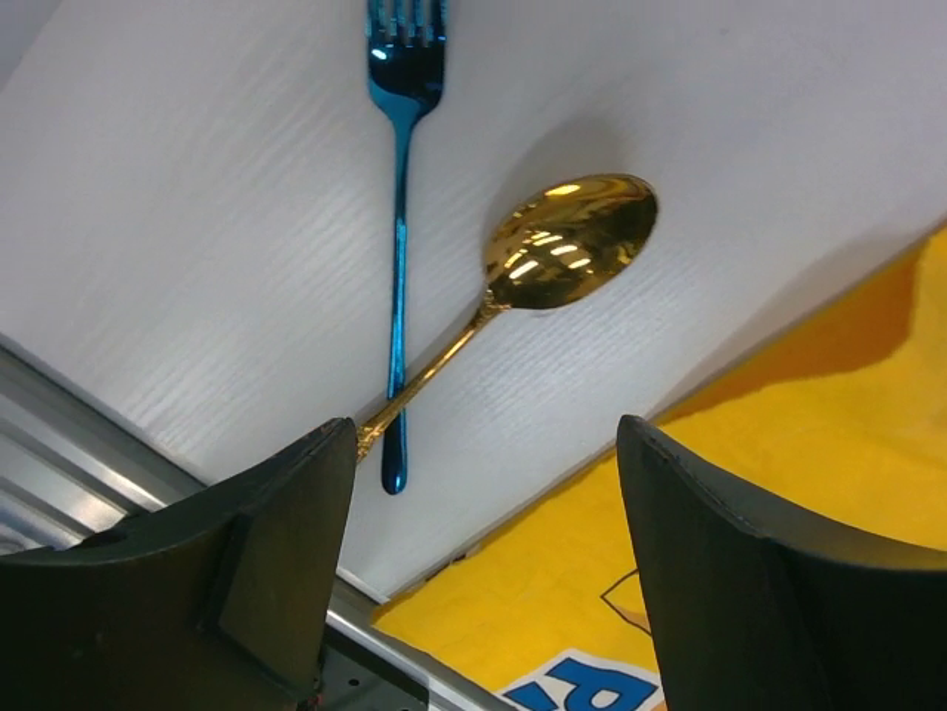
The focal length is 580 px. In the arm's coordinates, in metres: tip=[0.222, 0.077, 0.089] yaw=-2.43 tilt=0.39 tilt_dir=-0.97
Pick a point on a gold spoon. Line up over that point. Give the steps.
Gold spoon: pixel (577, 233)
Spot straight below the gripper: (477, 311)
Error right in the image ≈ 0.031 m
Error up in the image ≈ 0.035 m
Image right, in the arm's axes = (cos(yaw), sin(yaw)) = (cos(-2.43), sin(-2.43)) = (-0.757, -0.653)
Image up, in the arm's axes = (-sin(yaw), cos(yaw)) = (0.653, -0.757)
Move = error right · image right + error up · image up = 0.031 · (-0.757, -0.653) + 0.035 · (0.653, -0.757) = (-0.001, -0.047) m
Target = tip + move = (0.222, 0.077) + (-0.001, -0.047) = (0.221, 0.030) m
Length of the move = √((-0.001)² + (-0.047)²) = 0.047 m
Lined up to begin with (within 0.02 m)? 0.047 ≥ 0.02, so no
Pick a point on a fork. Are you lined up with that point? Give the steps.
Fork: pixel (406, 45)
Spot straight below the gripper: (477, 311)
Error right in the image ≈ -0.020 m
Error up in the image ≈ 0.090 m
Image right, in the arm's axes = (cos(yaw), sin(yaw)) = (cos(-2.43), sin(-2.43)) = (-0.757, -0.653)
Image up, in the arm's axes = (-sin(yaw), cos(yaw)) = (0.653, -0.757)
Move = error right · image right + error up · image up = -0.020 · (-0.757, -0.653) + 0.090 · (0.653, -0.757) = (0.074, -0.055) m
Target = tip + move = (0.222, 0.077) + (0.074, -0.055) = (0.296, 0.022) m
Length of the move = √(0.074² + (-0.055)²) = 0.092 m
Lined up (within 0.02 m)? 0.092 ≥ 0.02, so no
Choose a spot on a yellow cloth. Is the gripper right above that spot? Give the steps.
Yellow cloth: pixel (830, 418)
Spot straight below the gripper: (477, 311)
Error right in the image ≈ 0.149 m
Error up in the image ≈ -0.053 m
Image right, in the arm's axes = (cos(yaw), sin(yaw)) = (cos(-2.43), sin(-2.43)) = (-0.757, -0.653)
Image up, in the arm's axes = (-sin(yaw), cos(yaw)) = (0.653, -0.757)
Move = error right · image right + error up · image up = 0.149 · (-0.757, -0.653) + (-0.053) · (0.653, -0.757) = (-0.147, -0.057) m
Target = tip + move = (0.222, 0.077) + (-0.147, -0.057) = (0.075, 0.020) m
Length of the move = √((-0.147)² + (-0.057)²) = 0.158 m
Lined up (within 0.02 m)? 0.158 ≥ 0.02, so no
